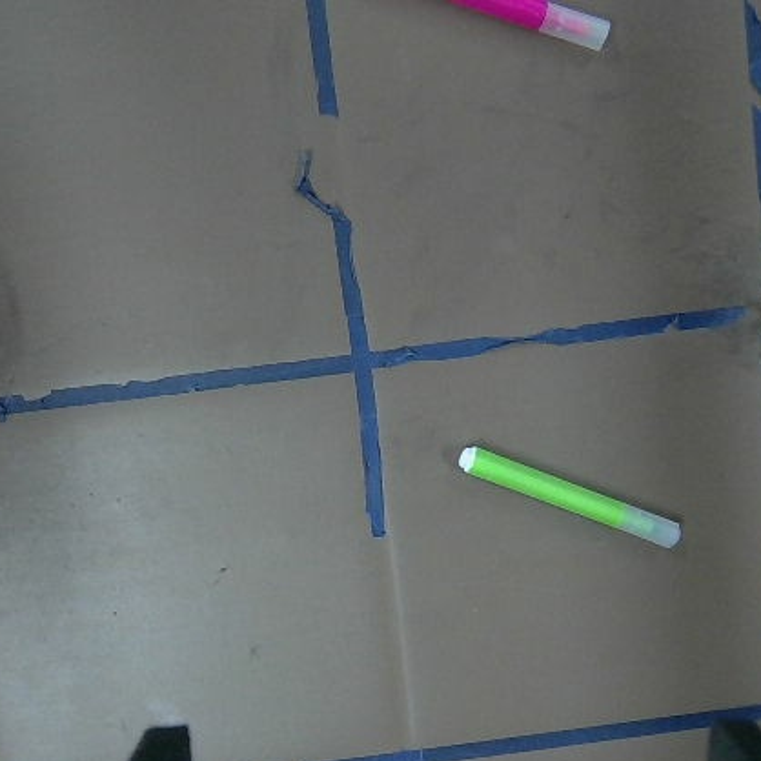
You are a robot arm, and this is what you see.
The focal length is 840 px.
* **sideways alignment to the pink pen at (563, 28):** 84 mm to the right.
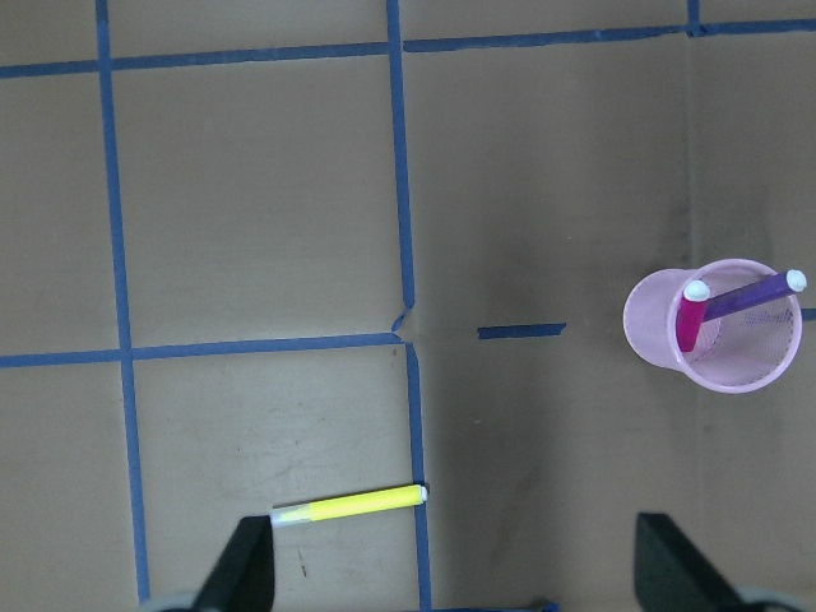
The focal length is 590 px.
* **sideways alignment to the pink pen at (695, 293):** 172 mm to the right.
